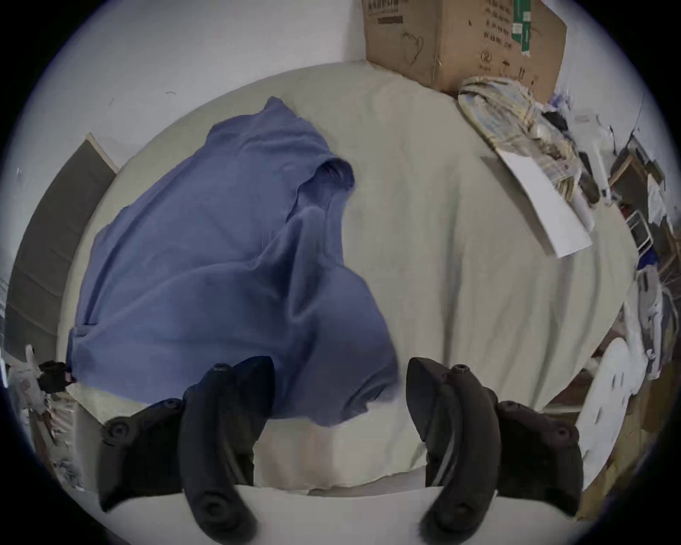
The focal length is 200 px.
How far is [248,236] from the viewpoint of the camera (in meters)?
0.22

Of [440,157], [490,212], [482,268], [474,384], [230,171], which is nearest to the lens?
[474,384]

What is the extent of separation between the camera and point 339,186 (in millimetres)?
210

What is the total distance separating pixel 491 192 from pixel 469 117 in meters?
0.21

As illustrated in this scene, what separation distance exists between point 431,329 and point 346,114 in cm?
32.8

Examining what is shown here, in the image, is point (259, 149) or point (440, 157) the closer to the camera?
point (440, 157)

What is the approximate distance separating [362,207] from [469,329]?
135mm

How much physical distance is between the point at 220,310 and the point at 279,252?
0.283 ft

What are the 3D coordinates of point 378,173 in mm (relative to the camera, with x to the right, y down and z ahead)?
(40, -104, 193)

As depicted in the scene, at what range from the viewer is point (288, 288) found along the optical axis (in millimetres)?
190

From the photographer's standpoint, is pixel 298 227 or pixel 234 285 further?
pixel 298 227

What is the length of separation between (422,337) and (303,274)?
4.73 inches

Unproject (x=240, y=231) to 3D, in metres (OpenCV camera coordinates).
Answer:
(-0.125, -0.051, 0.228)

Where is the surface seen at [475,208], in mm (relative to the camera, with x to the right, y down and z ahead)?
(135, -64, 165)

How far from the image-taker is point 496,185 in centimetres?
17.7

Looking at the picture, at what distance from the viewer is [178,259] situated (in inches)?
8.42

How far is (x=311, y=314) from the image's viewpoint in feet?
0.58

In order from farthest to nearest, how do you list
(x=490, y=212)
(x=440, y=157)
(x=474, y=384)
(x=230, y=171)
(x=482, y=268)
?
(x=230, y=171)
(x=440, y=157)
(x=490, y=212)
(x=482, y=268)
(x=474, y=384)

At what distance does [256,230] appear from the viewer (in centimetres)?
22.6

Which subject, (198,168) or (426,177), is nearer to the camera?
(426,177)

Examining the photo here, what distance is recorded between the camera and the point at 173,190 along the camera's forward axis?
283 mm

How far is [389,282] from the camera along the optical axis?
14.6 centimetres
